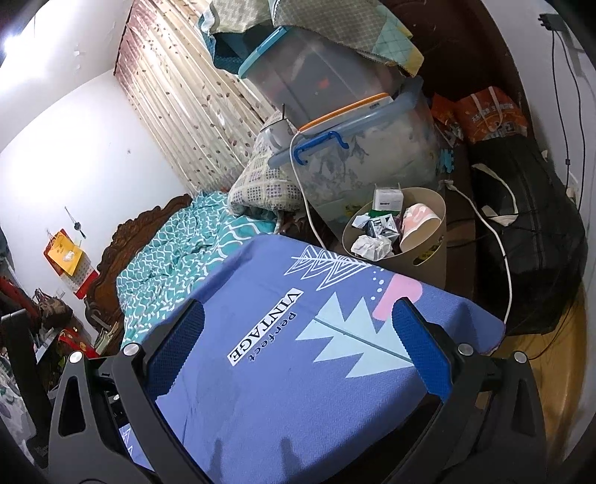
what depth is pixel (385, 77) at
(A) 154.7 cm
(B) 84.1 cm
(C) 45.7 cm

(C) 45.7 cm

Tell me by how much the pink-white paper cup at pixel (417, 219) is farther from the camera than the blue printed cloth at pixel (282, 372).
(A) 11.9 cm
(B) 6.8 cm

(A) 11.9 cm

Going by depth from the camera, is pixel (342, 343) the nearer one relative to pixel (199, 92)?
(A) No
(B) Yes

(B) Yes

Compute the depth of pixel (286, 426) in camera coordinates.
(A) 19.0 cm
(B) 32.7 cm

(A) 19.0 cm

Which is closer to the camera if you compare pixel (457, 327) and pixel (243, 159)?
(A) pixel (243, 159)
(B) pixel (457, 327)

(B) pixel (457, 327)

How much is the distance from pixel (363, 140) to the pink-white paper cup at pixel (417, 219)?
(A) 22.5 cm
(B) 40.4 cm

(A) 22.5 cm

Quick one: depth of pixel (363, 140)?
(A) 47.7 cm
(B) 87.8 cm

(A) 47.7 cm

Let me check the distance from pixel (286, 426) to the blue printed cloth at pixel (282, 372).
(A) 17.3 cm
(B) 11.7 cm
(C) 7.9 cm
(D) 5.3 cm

(C) 7.9 cm

